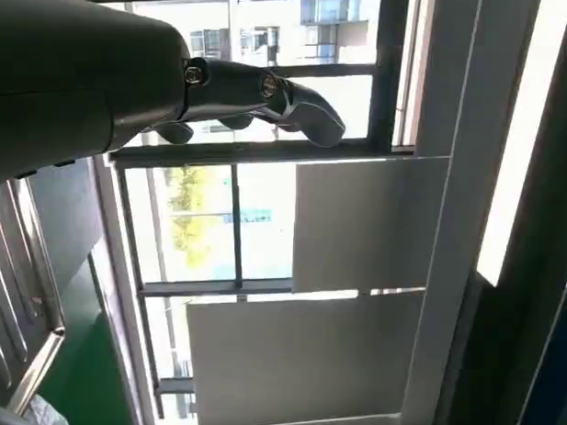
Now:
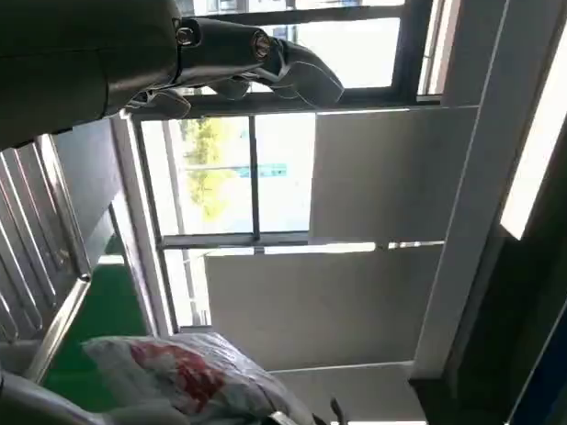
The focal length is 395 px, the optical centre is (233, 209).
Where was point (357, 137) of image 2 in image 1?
[337, 185]
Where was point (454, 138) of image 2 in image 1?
[429, 186]
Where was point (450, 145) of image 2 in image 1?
[426, 193]
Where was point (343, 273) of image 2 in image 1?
[326, 320]
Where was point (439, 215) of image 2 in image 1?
[419, 261]
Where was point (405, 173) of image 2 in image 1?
[384, 220]
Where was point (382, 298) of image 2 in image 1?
[367, 346]
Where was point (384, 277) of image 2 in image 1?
[368, 324]
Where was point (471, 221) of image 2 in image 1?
[450, 267]
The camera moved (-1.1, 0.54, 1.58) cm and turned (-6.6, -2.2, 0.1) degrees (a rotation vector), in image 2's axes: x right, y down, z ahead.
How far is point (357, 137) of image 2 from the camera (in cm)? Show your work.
Same point in image 1: (337, 185)
Lens distortion: small
With the camera's turn undone = (337, 185) rotated by (6.6, 2.2, -0.1) degrees = (355, 138)
Parallax in x = 355 − 357 = -2 px, too small to triangulate
Estimated depth ≈ 198.3 cm
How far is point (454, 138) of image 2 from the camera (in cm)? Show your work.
Same point in image 1: (429, 186)
Lens distortion: small
With the camera's turn undone = (429, 186) rotated by (6.6, 2.2, -0.1) degrees = (451, 139)
Parallax in x = 451 − 454 = -3 px, too small to triangulate
Estimated depth ≈ 198.0 cm
